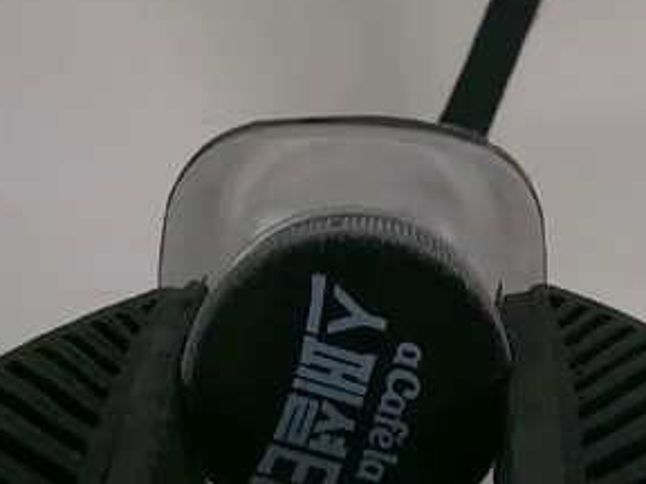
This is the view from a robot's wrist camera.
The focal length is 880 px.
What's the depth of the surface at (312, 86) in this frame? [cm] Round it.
33 cm or so.

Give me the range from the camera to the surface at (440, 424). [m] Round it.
0.10 m, roughly.

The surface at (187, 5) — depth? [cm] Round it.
That's 34 cm.

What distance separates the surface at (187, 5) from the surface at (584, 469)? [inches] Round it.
I get 11 in.

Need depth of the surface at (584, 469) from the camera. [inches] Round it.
The camera is 3 in from the surface at (584, 469).

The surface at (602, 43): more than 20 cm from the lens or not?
yes

